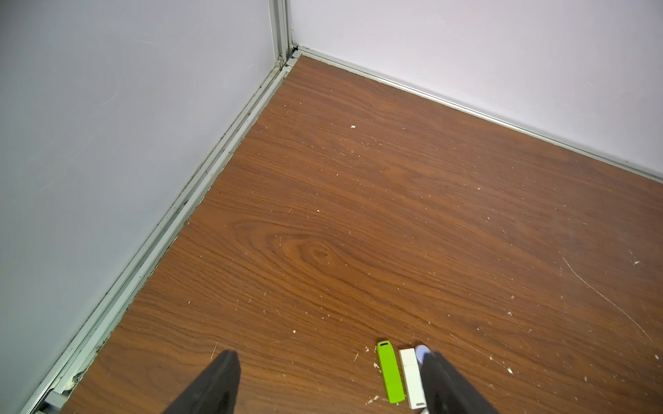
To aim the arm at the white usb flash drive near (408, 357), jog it 9.0cm right and 17.0cm down.
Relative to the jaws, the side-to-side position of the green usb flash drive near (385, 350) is 6.3cm right.
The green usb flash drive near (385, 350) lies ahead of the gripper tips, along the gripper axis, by 11.5cm.
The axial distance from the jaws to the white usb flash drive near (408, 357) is 11.2cm.
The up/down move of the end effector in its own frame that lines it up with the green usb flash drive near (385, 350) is 16.3cm down.
